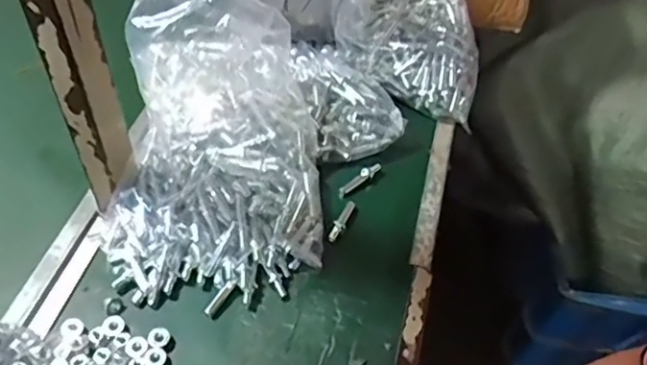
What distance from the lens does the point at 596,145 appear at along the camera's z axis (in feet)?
3.076

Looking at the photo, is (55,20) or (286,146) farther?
(286,146)

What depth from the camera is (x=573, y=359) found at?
43.26 inches

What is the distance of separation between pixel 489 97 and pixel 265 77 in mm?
491

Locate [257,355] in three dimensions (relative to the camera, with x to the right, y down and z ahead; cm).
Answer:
(-5.2, 13.8, 46.5)

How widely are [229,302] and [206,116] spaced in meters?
0.191

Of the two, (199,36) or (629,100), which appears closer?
(199,36)

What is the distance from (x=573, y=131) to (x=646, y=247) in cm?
21.9

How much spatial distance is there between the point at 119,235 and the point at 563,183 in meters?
0.733

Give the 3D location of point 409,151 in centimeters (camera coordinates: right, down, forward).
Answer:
(9.2, -3.3, 62.5)

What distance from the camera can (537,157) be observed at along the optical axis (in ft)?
3.163

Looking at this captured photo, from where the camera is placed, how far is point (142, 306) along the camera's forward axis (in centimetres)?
48.2

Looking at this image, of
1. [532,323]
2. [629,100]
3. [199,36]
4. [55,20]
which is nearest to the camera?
[55,20]

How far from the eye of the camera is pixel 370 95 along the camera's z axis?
61.2 centimetres

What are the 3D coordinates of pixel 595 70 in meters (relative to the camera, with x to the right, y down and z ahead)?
(0.466, -0.192, 1.004)

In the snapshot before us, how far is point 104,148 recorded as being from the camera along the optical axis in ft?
1.527

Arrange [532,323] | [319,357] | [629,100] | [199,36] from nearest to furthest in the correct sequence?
[319,357], [199,36], [629,100], [532,323]

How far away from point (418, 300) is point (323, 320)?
83 millimetres

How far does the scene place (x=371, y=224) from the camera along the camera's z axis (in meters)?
0.555

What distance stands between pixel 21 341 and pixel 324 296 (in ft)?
0.773

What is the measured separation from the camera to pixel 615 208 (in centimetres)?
93.4

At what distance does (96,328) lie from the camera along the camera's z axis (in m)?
0.461

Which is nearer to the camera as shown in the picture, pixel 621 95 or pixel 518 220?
pixel 621 95
